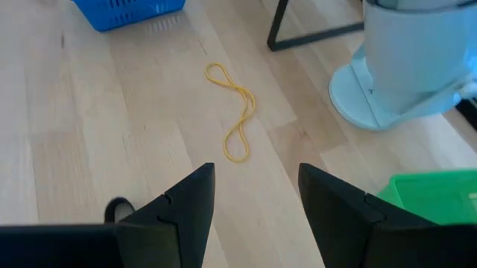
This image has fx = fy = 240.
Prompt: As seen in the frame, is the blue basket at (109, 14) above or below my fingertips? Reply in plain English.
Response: In the frame, the blue basket at (109, 14) is above the fingertips.

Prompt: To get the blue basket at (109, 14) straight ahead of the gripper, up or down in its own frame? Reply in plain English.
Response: To aim directly at the blue basket at (109, 14), the end effector must shift, in its own frame, up.

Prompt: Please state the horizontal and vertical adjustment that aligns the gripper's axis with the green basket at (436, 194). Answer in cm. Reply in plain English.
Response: To center the green basket at (436, 194) on the tool axis, the gripper moves 20.7 cm right and 10.0 cm down.

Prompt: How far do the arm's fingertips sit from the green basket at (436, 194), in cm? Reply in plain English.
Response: The separation between the fingertips and the green basket at (436, 194) measures 26.3 cm.

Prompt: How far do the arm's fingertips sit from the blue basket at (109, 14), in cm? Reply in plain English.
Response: The separation between the fingertips and the blue basket at (109, 14) measures 29.9 cm.

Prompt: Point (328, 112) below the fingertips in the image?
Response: No.

